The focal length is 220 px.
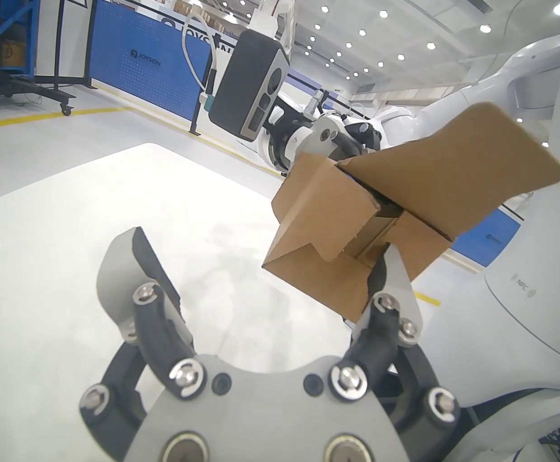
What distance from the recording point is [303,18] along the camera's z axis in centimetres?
533.4

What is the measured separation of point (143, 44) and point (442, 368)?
3742 mm

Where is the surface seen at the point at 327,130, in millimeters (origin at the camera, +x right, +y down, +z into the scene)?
(44, -94, 204)

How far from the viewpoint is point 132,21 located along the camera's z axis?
7.387ft

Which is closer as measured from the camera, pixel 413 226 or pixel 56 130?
pixel 413 226

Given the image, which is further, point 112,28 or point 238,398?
point 112,28

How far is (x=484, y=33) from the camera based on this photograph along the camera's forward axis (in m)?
3.424

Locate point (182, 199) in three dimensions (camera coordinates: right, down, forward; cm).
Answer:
(-22.2, -7.2, 48.1)

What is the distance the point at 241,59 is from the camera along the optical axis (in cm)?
14.1

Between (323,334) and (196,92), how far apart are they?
3201 millimetres

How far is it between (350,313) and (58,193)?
45.9 cm

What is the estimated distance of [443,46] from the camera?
13.802ft

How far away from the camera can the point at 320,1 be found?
179.90 inches

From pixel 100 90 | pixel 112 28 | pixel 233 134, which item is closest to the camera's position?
pixel 233 134

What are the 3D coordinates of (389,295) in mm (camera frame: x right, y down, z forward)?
(44, 26, 88)

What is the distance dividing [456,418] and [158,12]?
3760mm

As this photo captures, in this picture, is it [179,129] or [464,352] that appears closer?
[464,352]

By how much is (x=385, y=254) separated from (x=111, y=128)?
2695 millimetres

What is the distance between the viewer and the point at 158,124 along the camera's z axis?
8.624ft

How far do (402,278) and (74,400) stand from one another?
270mm

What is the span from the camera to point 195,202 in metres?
0.497

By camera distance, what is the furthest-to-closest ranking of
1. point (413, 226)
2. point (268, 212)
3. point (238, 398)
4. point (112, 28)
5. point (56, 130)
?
point (112, 28) > point (56, 130) > point (268, 212) > point (413, 226) > point (238, 398)

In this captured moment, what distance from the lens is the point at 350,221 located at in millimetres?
107
